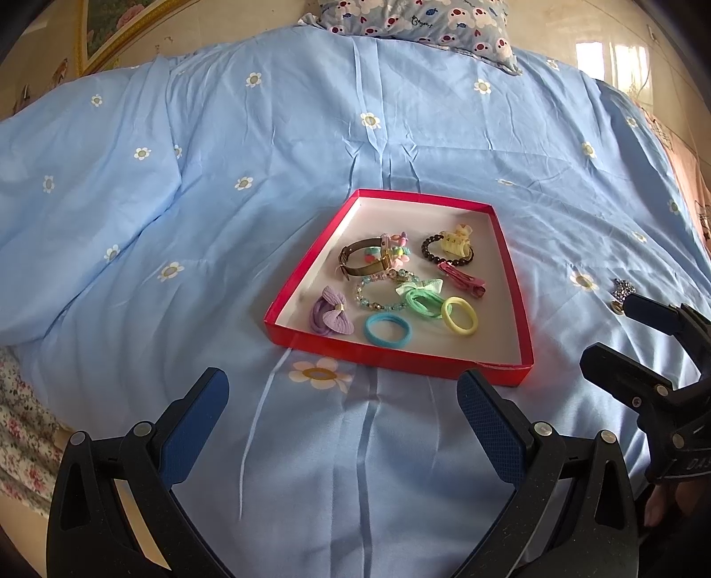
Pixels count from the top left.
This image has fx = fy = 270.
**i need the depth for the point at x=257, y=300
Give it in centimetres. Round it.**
26 cm.

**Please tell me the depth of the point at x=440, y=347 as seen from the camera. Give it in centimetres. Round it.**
21 cm.

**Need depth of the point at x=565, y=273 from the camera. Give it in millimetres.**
253 mm.

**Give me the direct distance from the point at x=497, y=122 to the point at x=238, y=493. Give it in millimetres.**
776 mm.

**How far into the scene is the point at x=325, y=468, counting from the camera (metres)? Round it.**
0.13 m.

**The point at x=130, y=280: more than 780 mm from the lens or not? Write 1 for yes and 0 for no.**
0

